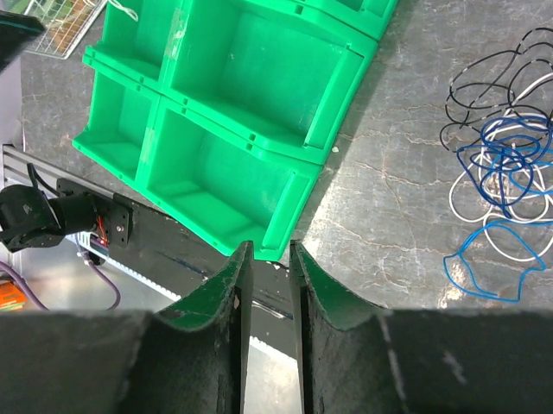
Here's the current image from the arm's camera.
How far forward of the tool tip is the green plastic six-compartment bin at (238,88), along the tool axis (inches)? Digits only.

11.1

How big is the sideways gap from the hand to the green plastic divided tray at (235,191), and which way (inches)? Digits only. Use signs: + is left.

+1.8

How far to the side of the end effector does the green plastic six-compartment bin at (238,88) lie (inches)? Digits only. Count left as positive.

+1.4

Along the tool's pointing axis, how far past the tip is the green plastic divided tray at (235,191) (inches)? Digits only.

8.1

